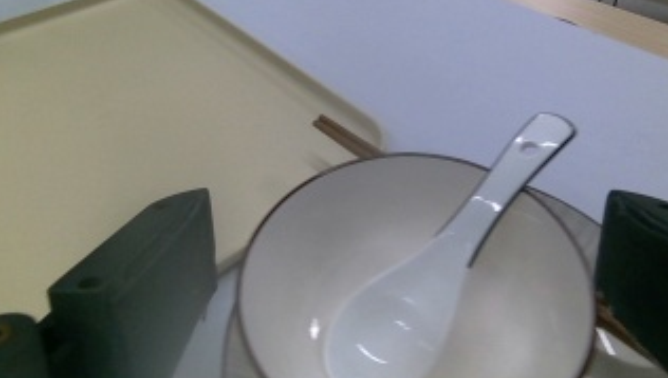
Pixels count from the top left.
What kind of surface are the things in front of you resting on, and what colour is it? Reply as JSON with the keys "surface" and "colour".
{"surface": "tabletop", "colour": "white"}
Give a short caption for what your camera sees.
Spoon resting in a bowl beside a tray
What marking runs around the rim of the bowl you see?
A thin dark brown line
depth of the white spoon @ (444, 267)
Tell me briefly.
175 mm.
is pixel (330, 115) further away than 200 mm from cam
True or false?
true
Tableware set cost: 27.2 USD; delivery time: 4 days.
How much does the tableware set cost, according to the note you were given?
The tableware set costs 27.2 USD.
